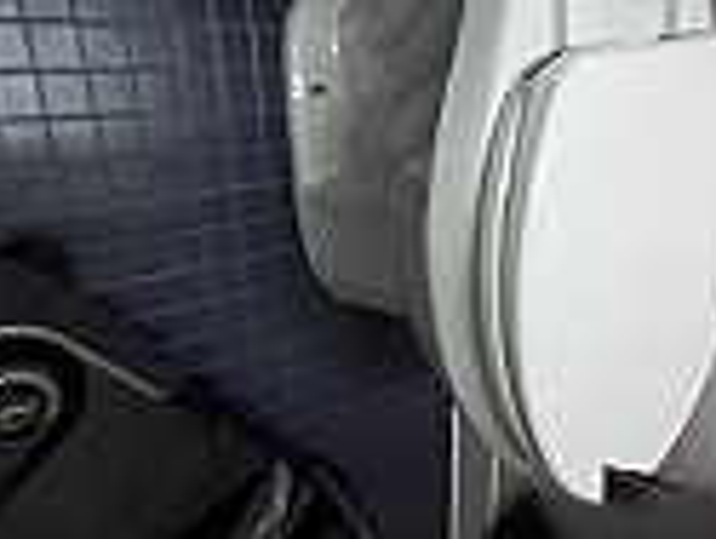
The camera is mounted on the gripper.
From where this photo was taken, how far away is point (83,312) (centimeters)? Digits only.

47.0

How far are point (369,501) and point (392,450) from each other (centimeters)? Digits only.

11.2

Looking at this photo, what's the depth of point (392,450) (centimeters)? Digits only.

100.8

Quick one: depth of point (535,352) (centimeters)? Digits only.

39.7

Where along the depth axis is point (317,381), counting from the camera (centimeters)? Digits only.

87.2

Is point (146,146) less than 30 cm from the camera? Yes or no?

No.

